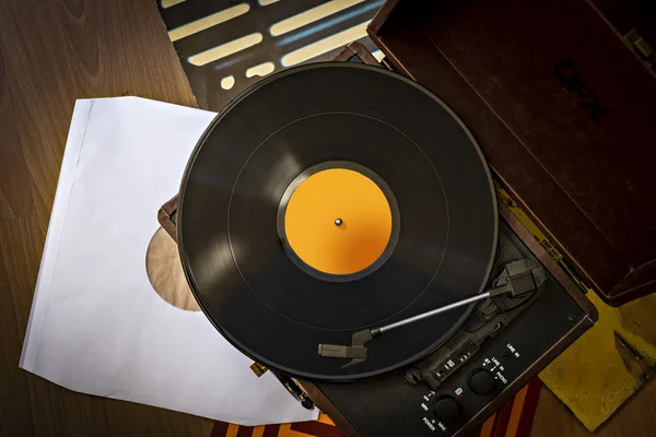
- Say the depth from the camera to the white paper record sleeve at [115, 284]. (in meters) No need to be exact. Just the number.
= 0.90
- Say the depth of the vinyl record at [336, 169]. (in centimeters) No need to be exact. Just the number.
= 74
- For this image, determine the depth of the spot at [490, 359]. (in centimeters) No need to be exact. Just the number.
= 70
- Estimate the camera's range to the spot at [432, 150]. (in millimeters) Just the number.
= 717
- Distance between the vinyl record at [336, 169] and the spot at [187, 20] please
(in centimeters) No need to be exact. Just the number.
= 30
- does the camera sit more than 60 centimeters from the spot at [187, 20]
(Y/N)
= Y
